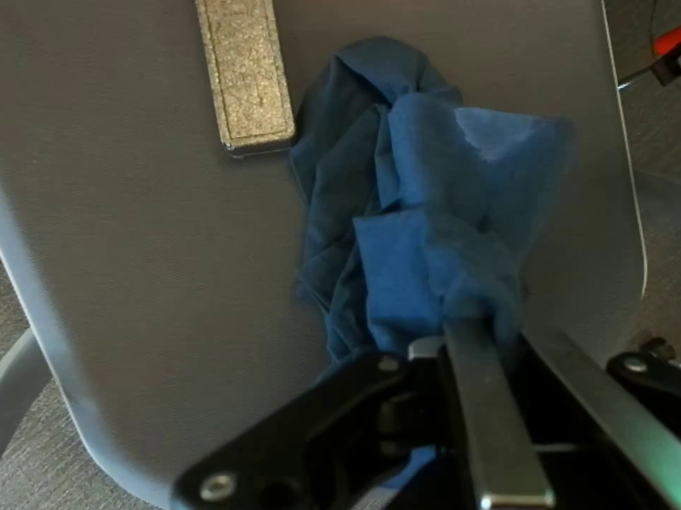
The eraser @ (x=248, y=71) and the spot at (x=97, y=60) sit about 10 centimetres from each other.
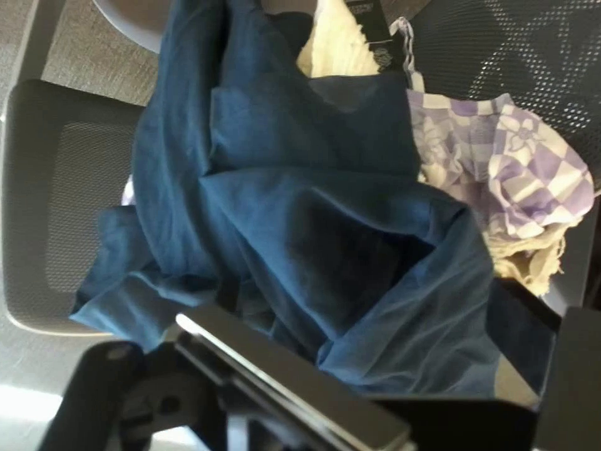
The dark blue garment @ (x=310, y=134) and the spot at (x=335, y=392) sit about 17 centimetres from each other.
